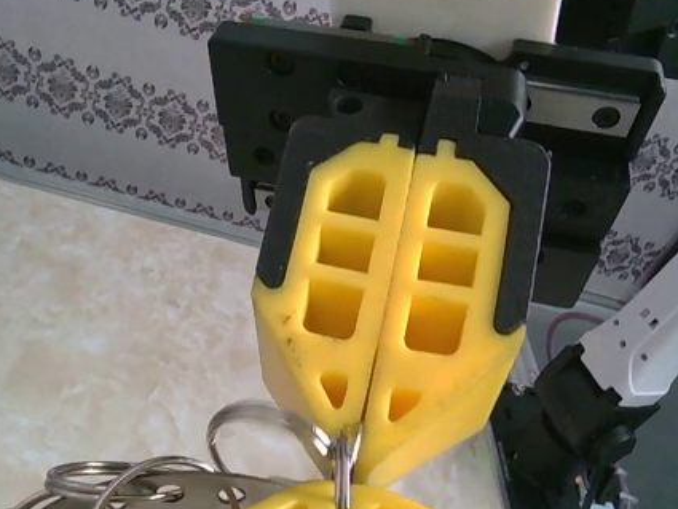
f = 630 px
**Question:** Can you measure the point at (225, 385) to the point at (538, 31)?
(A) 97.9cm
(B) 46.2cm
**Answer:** B

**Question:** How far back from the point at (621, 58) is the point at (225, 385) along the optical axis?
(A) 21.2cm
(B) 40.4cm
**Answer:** B

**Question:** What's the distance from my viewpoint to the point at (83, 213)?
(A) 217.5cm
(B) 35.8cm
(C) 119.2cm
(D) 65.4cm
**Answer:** D

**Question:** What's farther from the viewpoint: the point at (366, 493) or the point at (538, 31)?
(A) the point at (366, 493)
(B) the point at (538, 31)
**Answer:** B

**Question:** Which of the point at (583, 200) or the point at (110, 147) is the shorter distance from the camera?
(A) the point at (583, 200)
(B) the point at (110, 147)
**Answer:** A

